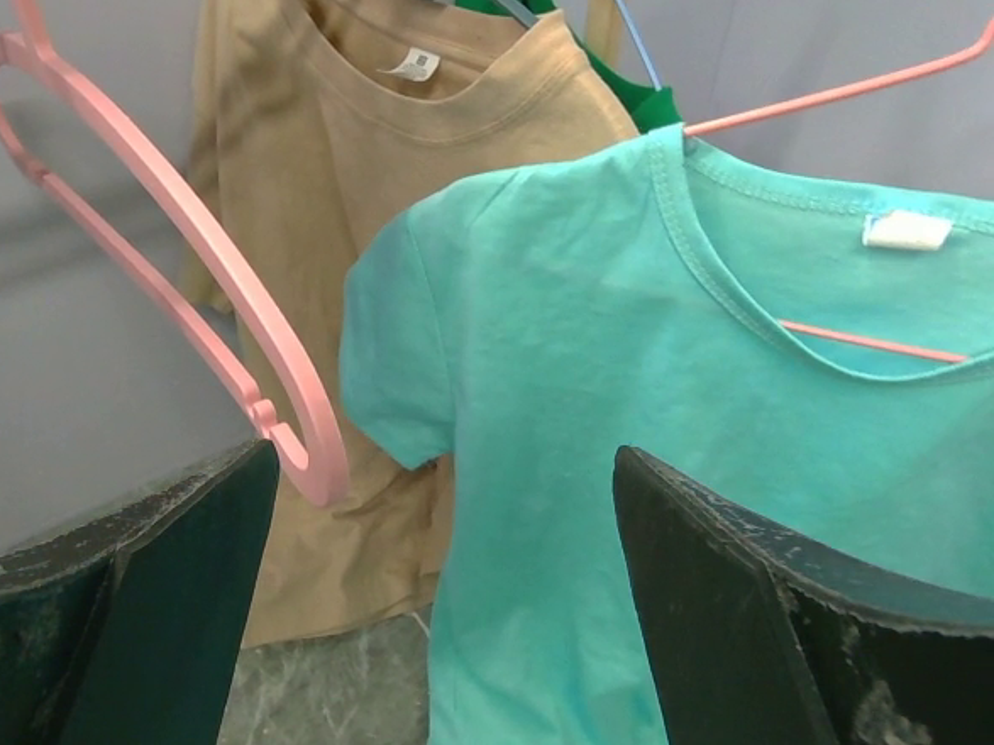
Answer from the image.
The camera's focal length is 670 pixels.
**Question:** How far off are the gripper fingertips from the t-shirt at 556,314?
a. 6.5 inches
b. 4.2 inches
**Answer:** a

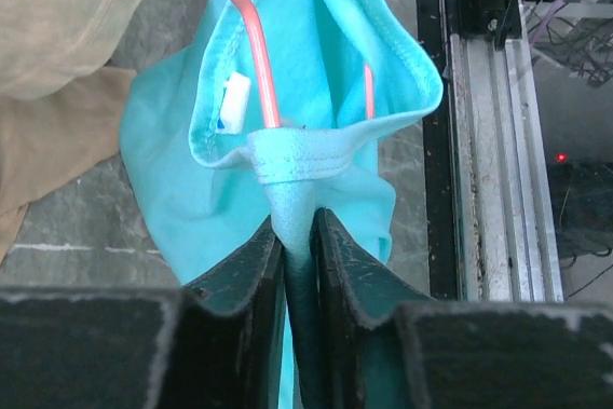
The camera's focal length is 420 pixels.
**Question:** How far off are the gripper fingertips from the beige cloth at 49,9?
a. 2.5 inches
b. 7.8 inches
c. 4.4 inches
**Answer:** b

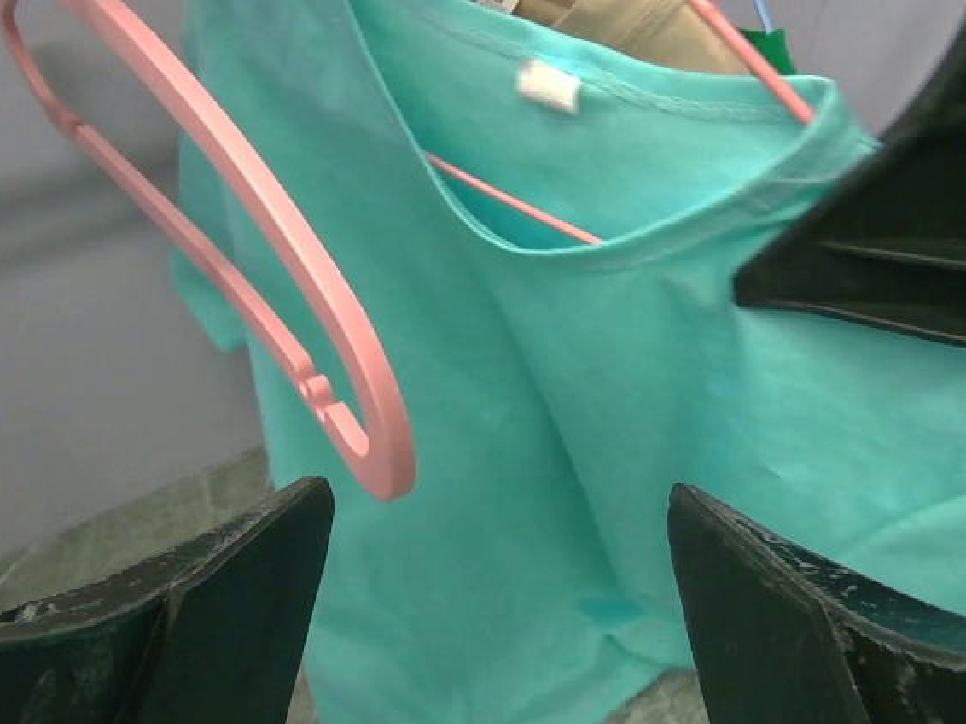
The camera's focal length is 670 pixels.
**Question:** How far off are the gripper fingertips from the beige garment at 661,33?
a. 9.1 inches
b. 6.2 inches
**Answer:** a

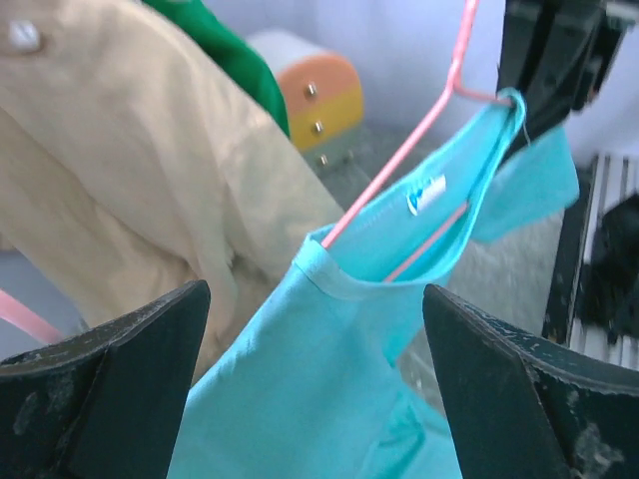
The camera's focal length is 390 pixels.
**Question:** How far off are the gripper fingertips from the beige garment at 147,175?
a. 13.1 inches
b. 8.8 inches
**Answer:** a

